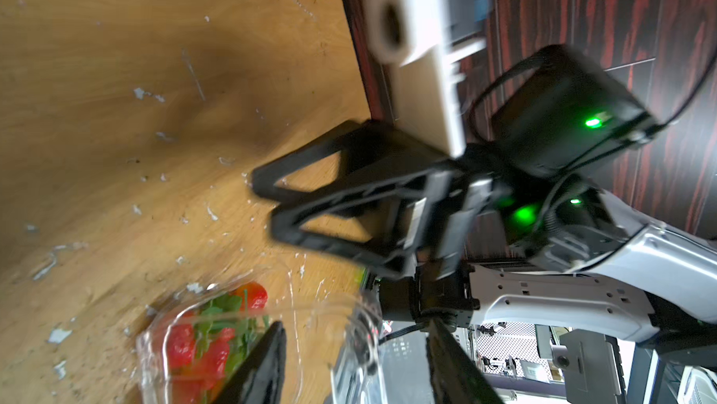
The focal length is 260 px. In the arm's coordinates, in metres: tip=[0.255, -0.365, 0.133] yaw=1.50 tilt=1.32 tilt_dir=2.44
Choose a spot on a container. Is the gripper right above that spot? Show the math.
Container: pixel (332, 368)
Spot straight below the gripper: (135, 324)
Offset right in the picture ~ 0.238 m
Offset up in the picture ~ -0.053 m
Picture right, in the arm's axes = (cos(yaw), sin(yaw)) = (cos(1.50), sin(1.50)) = (0.071, 0.997)
Picture up, in the arm's axes = (-sin(yaw), cos(yaw)) = (-0.997, 0.071)
Move = offset right * picture right + offset up * picture up = 0.238 * (0.071, 0.997) + (-0.053) * (-0.997, 0.071) = (0.070, 0.234) m
New position = tip + move = (0.255, -0.365) + (0.070, 0.234) = (0.325, -0.131) m
Distance to move = sqrt(0.070**2 + 0.234**2) = 0.244 m
Lined up (within 0.02 m)? 0.244 >= 0.02, so no
